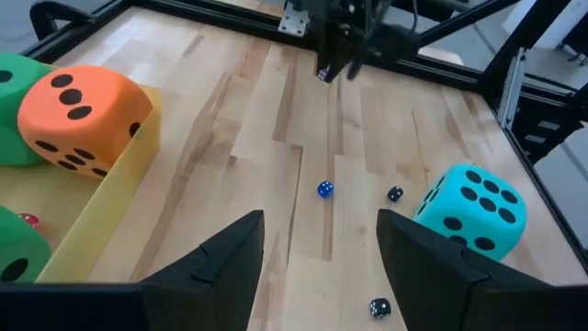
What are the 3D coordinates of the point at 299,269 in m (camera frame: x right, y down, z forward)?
(0.003, 0.097, 0.286)

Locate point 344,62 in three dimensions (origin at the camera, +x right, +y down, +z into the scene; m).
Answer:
(0.065, -0.142, 0.399)

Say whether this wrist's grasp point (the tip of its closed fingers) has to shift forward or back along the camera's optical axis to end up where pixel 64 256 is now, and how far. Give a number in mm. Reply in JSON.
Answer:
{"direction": "forward", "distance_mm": 91}

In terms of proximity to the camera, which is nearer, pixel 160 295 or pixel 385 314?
pixel 160 295

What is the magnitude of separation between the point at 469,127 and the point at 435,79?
0.140 m

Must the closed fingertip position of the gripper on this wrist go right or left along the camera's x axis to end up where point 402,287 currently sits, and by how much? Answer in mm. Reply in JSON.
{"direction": "right", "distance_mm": 21}

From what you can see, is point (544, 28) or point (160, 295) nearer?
point (160, 295)

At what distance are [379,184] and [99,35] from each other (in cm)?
49.3

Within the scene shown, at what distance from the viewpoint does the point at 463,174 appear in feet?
0.997

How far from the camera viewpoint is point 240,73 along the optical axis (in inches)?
19.14

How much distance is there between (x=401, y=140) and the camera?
17.98 inches

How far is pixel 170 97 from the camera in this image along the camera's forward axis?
0.413 m

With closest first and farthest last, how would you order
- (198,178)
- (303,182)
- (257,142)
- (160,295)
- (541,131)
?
(160,295) → (198,178) → (303,182) → (257,142) → (541,131)

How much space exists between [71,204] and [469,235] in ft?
1.253

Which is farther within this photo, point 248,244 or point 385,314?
point 385,314

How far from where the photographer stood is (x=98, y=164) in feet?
0.875

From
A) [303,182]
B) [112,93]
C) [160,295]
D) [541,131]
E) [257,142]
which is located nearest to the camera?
[160,295]

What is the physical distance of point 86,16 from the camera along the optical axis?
0.455 meters

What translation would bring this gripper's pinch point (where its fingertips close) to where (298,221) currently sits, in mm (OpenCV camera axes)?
(-9, 38, 212)

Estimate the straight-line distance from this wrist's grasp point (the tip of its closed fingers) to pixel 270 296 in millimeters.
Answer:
184

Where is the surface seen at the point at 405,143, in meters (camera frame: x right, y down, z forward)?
(0.166, -0.037, 0.452)

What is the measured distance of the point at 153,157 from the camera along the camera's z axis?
1.087 ft

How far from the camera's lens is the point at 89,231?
22.6 cm

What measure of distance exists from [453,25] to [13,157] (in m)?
0.649

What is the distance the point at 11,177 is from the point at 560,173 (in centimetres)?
242.5

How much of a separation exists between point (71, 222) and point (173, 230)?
0.089m

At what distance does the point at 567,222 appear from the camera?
39.8cm
